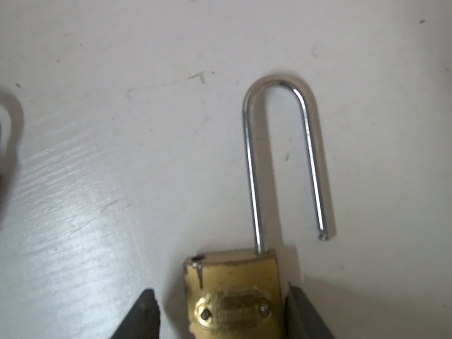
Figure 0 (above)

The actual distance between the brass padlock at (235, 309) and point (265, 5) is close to 9.7 cm.
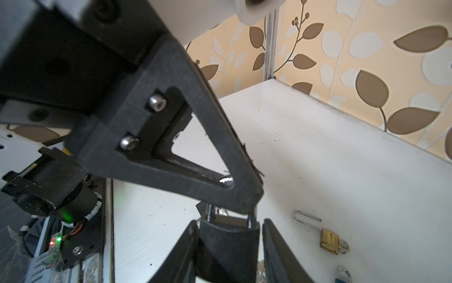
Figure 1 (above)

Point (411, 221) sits 29.1 cm from the camera.
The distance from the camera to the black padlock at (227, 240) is 7.7 cm.
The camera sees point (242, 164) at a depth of 7.4 cm.
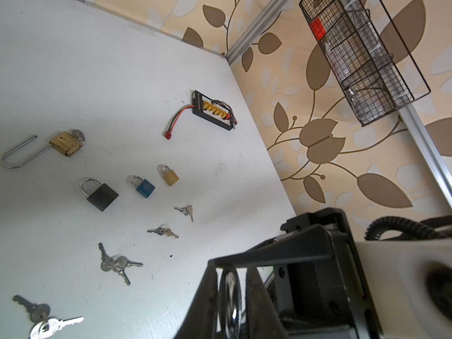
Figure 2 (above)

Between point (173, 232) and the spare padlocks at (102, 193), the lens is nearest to the spare padlocks at (102, 193).
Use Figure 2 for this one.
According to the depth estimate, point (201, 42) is 69.6 cm from the camera.
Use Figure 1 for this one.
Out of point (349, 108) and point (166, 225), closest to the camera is point (166, 225).
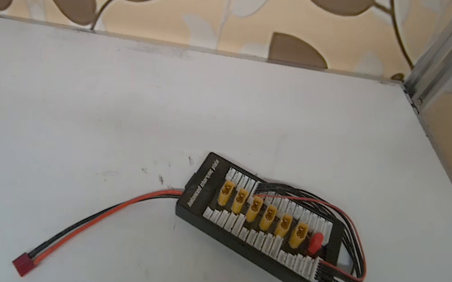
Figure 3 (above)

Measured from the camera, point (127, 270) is 23.7 cm away.
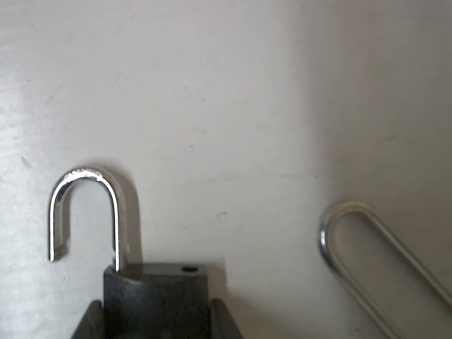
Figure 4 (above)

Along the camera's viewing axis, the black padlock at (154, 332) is 8.6 cm out.
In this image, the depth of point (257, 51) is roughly 10.5 cm.
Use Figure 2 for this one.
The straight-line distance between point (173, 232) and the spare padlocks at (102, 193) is 13.6 cm.
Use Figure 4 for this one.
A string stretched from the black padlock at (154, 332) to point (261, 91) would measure 7.8 cm.
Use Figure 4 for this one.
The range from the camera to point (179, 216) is 10.0 cm.
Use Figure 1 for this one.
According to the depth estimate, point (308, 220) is 30.4 cm from the camera.
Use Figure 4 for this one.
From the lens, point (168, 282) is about 8.7 cm away.
